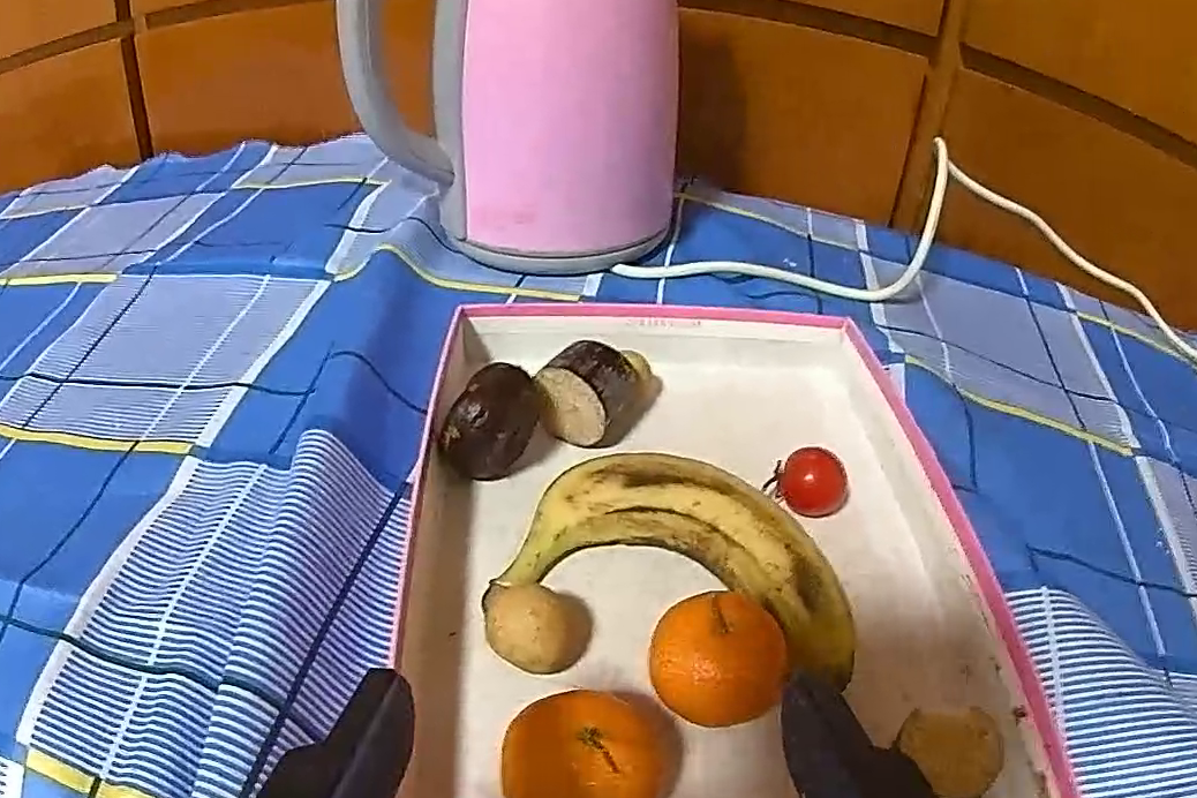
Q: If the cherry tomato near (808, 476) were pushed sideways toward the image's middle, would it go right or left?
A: Left
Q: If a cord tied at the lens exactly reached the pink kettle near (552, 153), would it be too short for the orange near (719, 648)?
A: No
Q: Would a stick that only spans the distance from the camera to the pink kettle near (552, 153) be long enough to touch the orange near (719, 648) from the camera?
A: Yes
